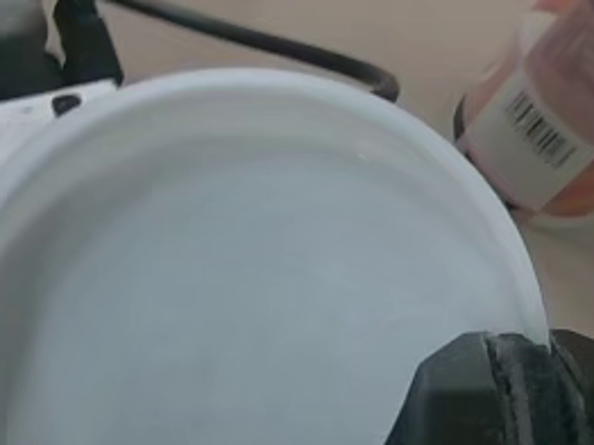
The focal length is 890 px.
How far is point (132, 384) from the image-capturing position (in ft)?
0.35

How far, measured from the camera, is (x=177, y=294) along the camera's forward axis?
109 mm

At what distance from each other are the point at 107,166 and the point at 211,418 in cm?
3.1

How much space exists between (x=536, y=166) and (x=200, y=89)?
0.740ft

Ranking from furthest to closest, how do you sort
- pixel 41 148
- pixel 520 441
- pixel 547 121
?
1. pixel 547 121
2. pixel 41 148
3. pixel 520 441

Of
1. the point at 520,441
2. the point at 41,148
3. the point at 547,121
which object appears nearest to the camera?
the point at 520,441

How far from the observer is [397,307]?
4.20 inches

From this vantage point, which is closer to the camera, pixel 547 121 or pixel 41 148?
pixel 41 148

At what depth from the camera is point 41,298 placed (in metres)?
0.11

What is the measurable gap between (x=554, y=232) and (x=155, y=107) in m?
0.26

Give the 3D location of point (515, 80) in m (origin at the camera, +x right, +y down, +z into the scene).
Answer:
(0.075, -0.049, 0.300)

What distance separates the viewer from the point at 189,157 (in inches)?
4.22

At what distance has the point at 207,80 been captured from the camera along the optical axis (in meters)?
0.10

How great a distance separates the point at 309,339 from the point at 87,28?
165 millimetres

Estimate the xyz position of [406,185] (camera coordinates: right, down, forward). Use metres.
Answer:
(0.013, -0.005, 0.107)

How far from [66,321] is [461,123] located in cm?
24.7

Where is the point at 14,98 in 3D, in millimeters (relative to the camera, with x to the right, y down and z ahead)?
(-66, -29, 228)

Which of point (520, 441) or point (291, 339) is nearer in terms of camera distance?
point (520, 441)

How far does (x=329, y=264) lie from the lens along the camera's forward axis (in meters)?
0.11

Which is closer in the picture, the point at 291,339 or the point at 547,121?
the point at 291,339

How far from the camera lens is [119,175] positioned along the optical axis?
0.349 ft

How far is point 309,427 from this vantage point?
0.350 ft

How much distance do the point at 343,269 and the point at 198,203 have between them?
19mm
